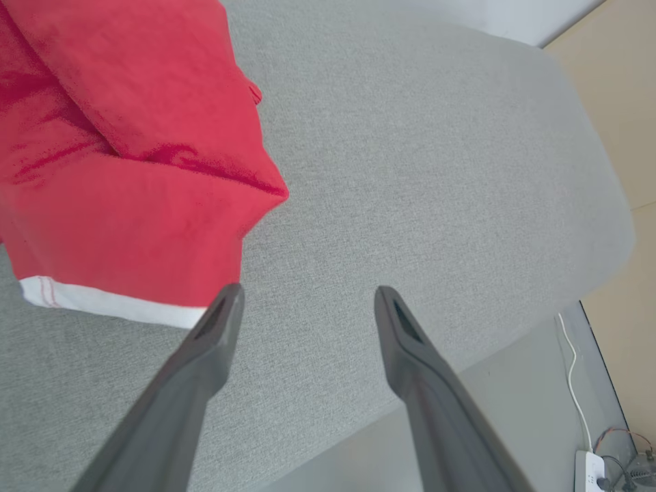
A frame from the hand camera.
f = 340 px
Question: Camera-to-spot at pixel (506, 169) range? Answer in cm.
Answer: 41 centimetres

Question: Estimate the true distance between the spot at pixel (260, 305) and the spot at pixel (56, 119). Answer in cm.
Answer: 15 centimetres

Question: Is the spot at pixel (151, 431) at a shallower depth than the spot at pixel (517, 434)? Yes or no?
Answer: yes

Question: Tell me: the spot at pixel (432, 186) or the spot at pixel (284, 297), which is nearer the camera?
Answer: the spot at pixel (284, 297)

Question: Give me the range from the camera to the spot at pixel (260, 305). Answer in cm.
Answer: 23 centimetres

